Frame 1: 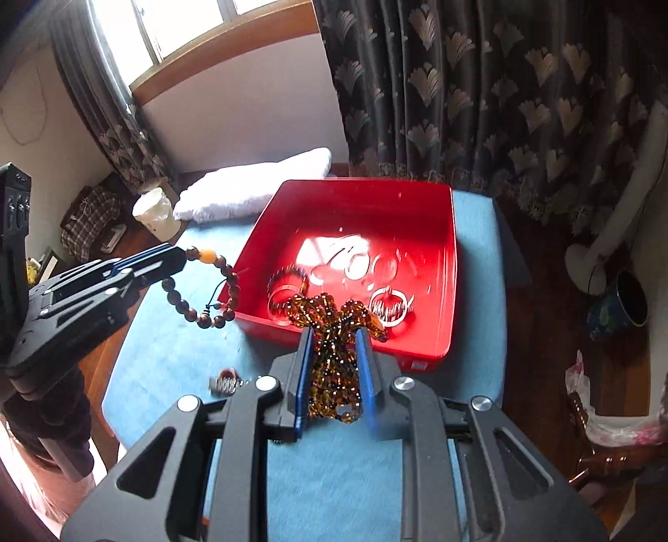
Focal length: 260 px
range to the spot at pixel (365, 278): 33.0 cm
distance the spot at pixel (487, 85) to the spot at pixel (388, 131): 38.4 cm
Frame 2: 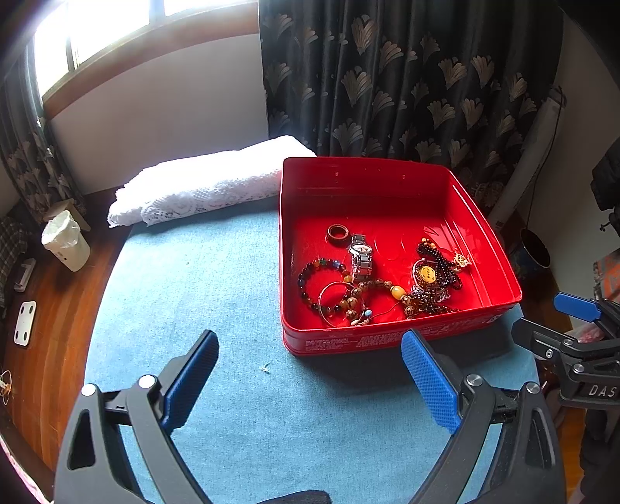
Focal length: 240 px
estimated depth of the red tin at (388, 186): 33.1 cm
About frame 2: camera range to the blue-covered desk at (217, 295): 24.2 cm
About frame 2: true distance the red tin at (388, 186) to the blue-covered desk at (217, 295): 27.8 cm
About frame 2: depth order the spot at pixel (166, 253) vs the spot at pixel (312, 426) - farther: the spot at pixel (166, 253)
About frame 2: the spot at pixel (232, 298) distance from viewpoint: 24.1 cm
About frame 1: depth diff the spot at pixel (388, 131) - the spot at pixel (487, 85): 26.8 cm
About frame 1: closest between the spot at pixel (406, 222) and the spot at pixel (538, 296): the spot at pixel (406, 222)
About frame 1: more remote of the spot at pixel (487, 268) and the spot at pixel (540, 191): the spot at pixel (540, 191)
